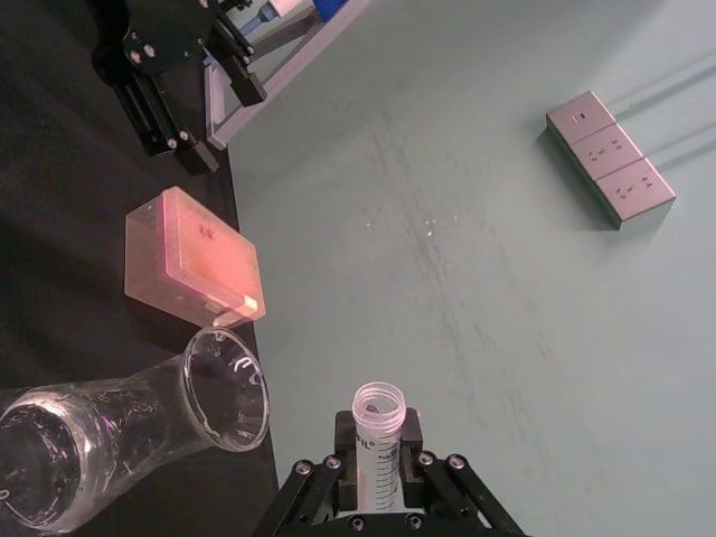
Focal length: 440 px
[request] In terms of distance from the camera, does the spot at (459,223) exceed the spot at (152,371)? Return a boolean.
[reply] true
[request] Please compute the straight-line distance between the spot at (214,39) and the spot at (270,195). (Unit: m)
[reply] roughly 0.777 metres
[request] Taking 0.67 metres as the threshold, is the spot at (231,43) beyond it from the camera? Return a boolean.
[reply] false
